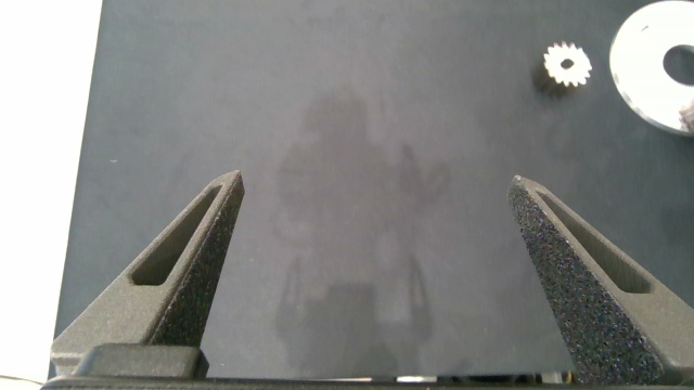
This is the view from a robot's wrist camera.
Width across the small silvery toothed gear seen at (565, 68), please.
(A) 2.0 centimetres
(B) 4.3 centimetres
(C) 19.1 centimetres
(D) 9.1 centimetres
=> (B)
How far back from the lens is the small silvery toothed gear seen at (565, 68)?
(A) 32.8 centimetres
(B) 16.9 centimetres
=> (A)
